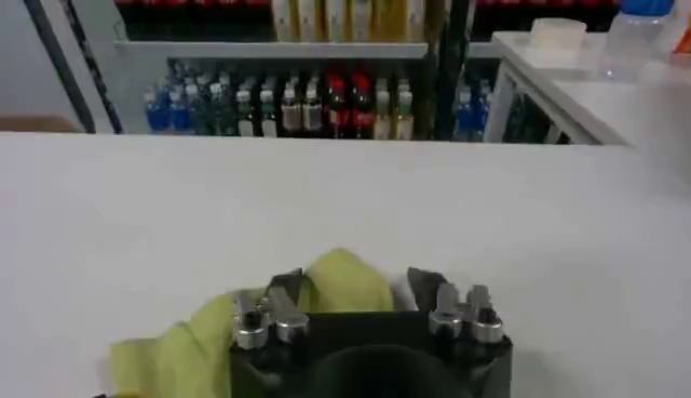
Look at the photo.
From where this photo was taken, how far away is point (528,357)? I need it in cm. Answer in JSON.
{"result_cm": 18.9}
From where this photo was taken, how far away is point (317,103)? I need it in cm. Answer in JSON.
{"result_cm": 110.2}
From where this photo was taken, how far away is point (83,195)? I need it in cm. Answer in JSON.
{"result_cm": 30.7}
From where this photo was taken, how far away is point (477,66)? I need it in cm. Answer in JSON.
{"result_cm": 111.9}
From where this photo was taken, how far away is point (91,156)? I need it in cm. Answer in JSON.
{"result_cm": 36.1}
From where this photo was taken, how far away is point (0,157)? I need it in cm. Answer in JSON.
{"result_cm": 35.9}
